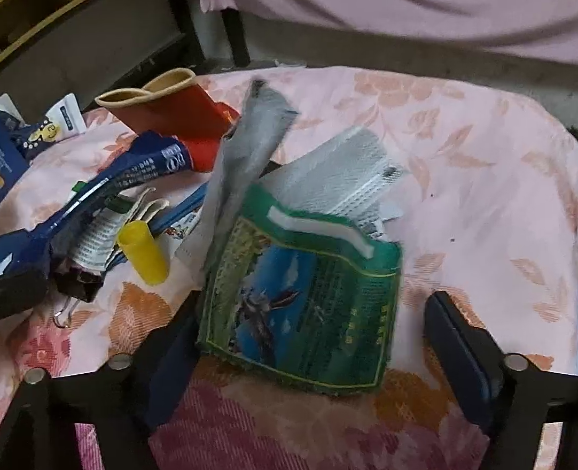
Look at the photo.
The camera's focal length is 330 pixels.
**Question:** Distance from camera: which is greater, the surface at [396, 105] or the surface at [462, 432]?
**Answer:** the surface at [396, 105]

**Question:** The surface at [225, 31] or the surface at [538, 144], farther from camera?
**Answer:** the surface at [225, 31]

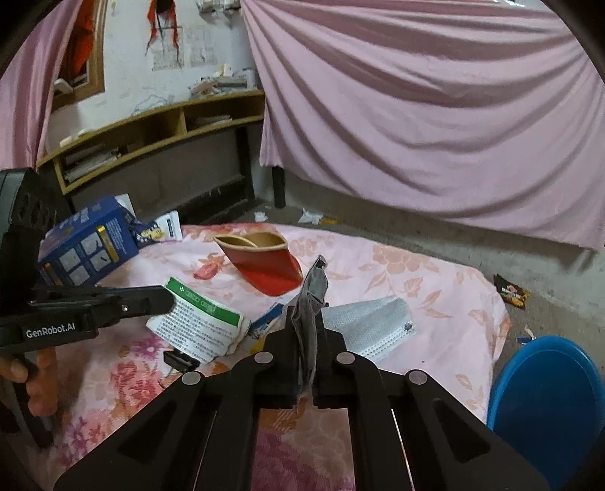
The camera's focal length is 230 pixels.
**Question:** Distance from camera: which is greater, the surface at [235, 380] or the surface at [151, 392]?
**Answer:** the surface at [151, 392]

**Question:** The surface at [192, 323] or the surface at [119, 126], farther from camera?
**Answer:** the surface at [119, 126]

